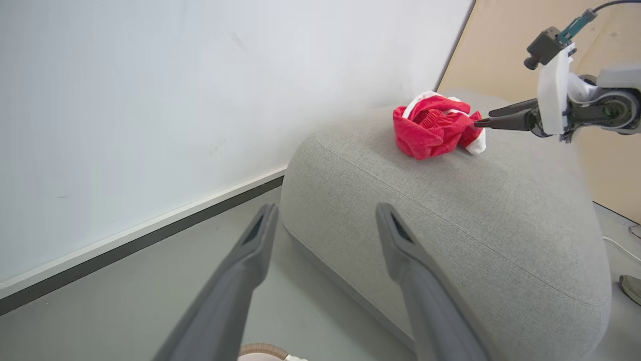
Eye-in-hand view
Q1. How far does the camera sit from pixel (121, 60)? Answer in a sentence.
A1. Along the camera's viewing axis, pixel (121, 60) is 36.3cm out.

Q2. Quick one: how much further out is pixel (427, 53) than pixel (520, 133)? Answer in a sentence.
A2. The offset in depth of pixel (427, 53) relative to pixel (520, 133) is 62.8cm.

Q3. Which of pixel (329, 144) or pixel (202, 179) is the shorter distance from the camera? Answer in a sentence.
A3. Measured from the camera, the closer of pixel (329, 144) and pixel (202, 179) is pixel (329, 144).

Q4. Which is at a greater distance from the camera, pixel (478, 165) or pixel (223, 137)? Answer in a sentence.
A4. From the camera's viewpoint, the farther of pixel (478, 165) and pixel (223, 137) is pixel (223, 137).

